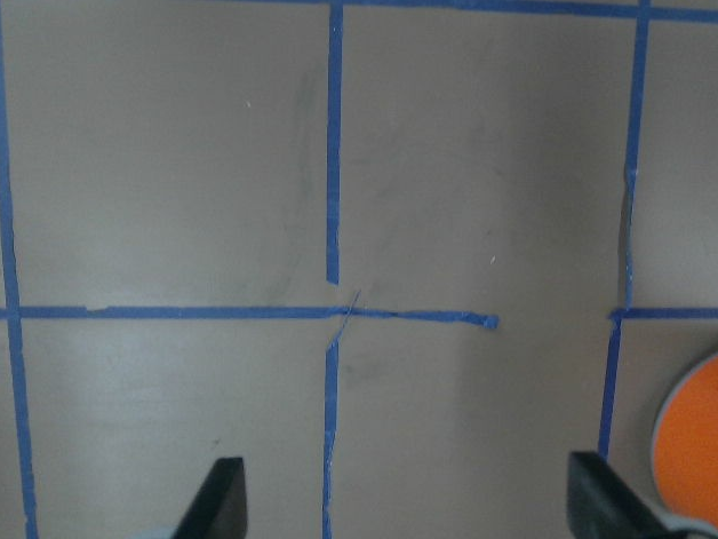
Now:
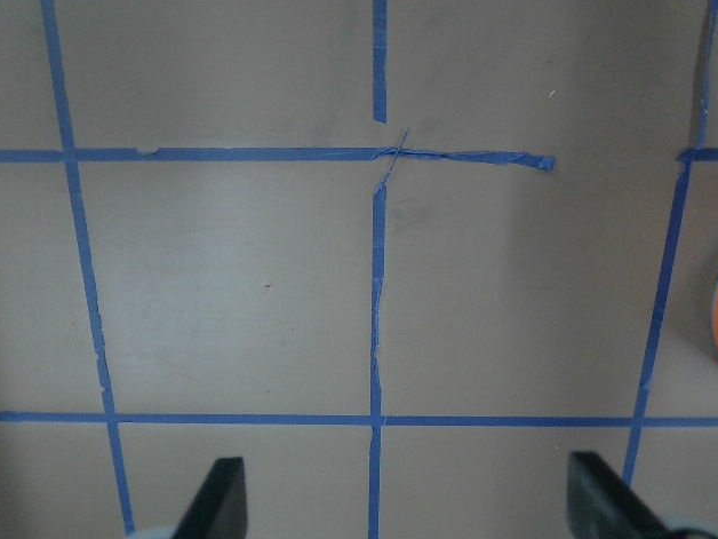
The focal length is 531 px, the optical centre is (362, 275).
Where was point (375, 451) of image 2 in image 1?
out of view
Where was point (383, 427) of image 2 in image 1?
out of view
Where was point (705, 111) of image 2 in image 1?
[631, 276]
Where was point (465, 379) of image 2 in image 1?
[419, 531]
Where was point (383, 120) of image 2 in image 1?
[336, 282]
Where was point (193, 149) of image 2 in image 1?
[145, 307]
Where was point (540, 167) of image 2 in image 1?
[485, 325]
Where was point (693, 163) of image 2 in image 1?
[623, 321]
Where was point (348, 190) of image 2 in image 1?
[301, 347]
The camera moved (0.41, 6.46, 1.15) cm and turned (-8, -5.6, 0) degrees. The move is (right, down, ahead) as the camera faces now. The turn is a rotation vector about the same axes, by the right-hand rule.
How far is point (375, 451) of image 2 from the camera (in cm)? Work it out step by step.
Match in image 1: out of view, so can't triangulate
Depth ≈ 49.1 cm
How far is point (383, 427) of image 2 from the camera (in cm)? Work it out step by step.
Match in image 1: out of view, so can't triangulate
Depth ≈ 48.3 cm
